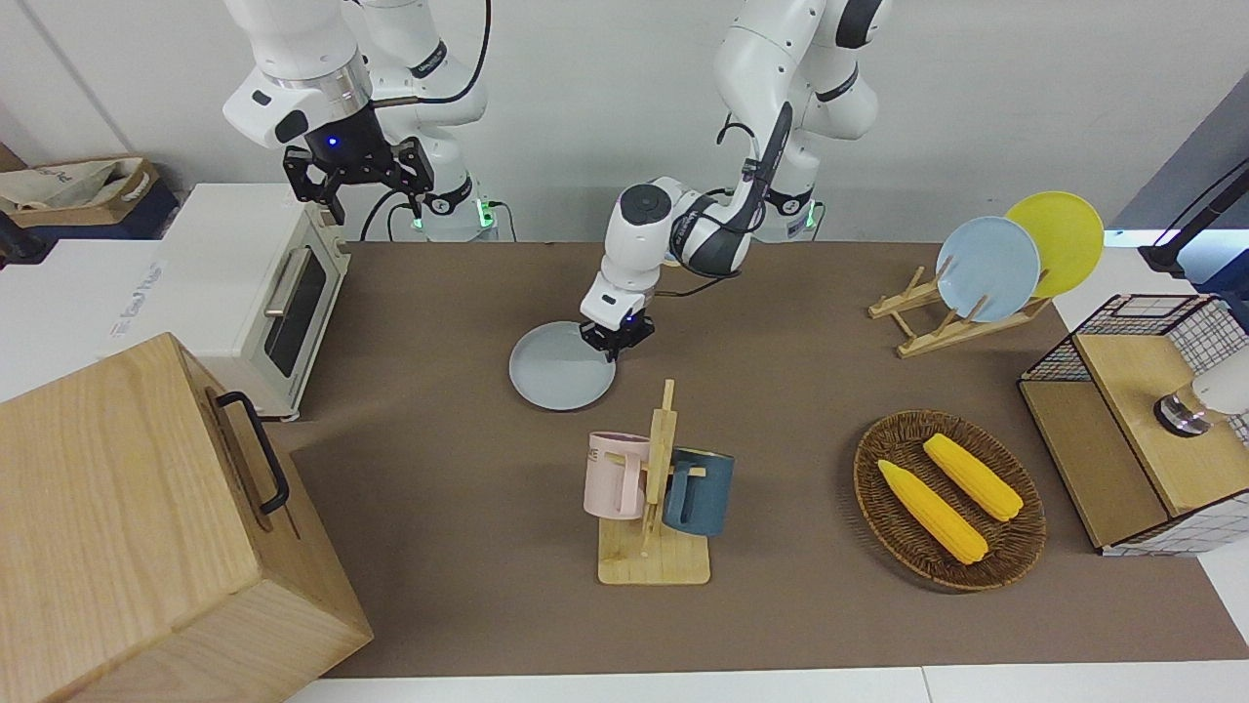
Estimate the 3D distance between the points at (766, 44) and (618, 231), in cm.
31.1
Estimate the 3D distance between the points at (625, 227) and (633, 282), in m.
0.10
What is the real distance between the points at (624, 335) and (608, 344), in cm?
3.2
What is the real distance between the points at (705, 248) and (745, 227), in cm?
6.3
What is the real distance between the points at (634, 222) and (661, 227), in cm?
3.7
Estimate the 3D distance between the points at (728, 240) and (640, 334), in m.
0.26
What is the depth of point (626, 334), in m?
1.00
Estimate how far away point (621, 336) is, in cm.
101.1
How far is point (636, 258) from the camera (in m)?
0.81
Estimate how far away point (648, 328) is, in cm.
101.2
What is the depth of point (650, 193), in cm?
79.6
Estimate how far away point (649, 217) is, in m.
0.78
